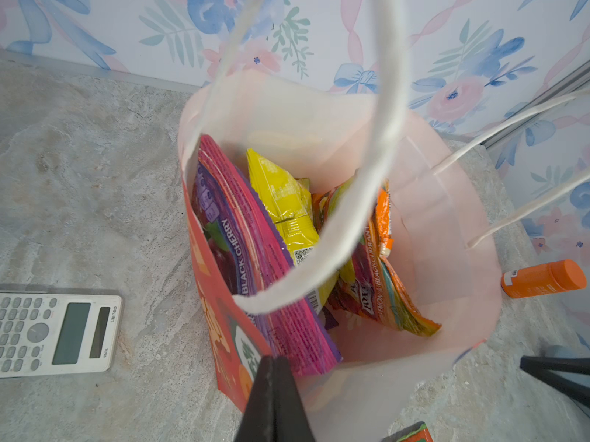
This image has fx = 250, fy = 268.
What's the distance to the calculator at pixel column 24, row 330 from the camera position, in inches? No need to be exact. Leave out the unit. 9
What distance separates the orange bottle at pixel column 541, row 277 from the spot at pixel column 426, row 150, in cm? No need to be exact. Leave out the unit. 51
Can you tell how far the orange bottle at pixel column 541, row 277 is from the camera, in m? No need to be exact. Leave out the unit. 0.51
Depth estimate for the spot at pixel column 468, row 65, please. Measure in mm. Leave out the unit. 579
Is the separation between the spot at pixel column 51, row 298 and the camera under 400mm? yep
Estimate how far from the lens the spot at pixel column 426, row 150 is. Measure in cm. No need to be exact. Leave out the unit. 20
